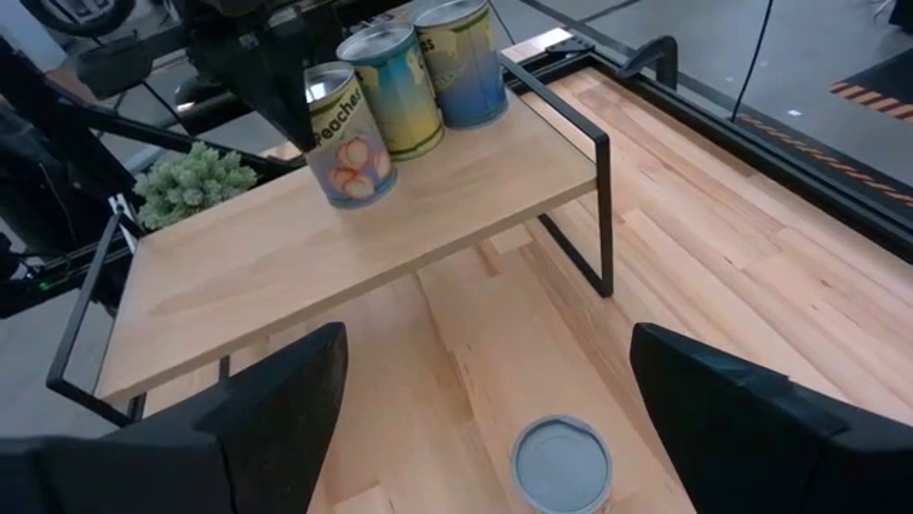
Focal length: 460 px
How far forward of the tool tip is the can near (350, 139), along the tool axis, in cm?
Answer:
Something like 27.3 cm.
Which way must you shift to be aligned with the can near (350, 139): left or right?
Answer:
Easy: left.
